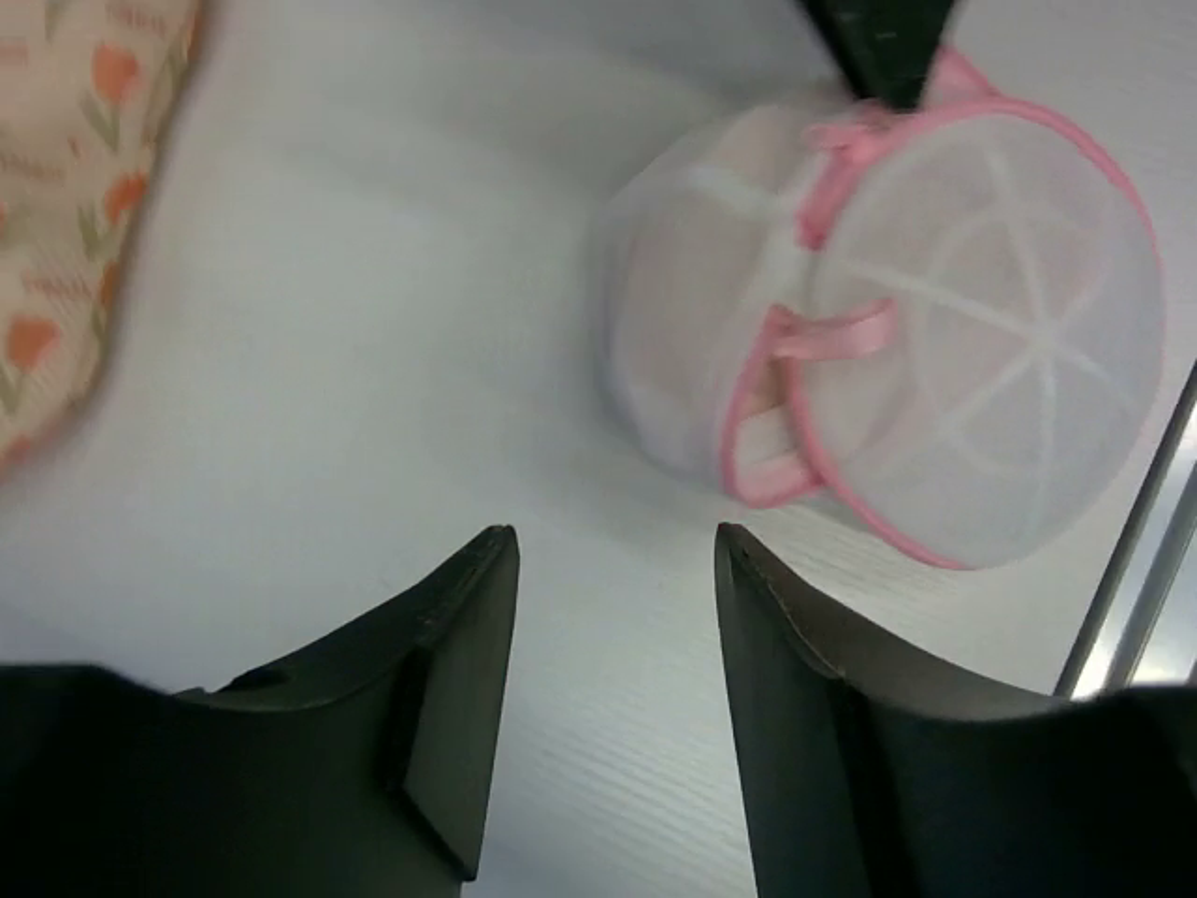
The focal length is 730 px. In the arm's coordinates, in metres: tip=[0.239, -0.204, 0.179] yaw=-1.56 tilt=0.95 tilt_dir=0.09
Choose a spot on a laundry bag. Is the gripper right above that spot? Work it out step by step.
Laundry bag: pixel (879, 309)
Spot straight below the gripper: (657, 523)
Gap right in the picture: about 0.069 m
Gap up in the picture: about 0.062 m
Picture right, in the arm's axes = (cos(yaw), sin(yaw)) = (cos(-1.56), sin(-1.56)) = (0.011, -1.000)
Picture up, in the arm's axes = (-sin(yaw), cos(yaw)) = (1.000, 0.011)
Move = gap right * picture right + gap up * picture up = 0.069 * (0.011, -1.000) + 0.062 * (1.000, 0.011) = (0.063, -0.068) m
Goal = tip + move = (0.239, -0.204) + (0.063, -0.068) = (0.302, -0.272) m
Length of the move = sqrt(0.063^2 + (-0.068)^2) = 0.093 m
Lined up (within 0.02 m)? 0.093 >= 0.02, so no
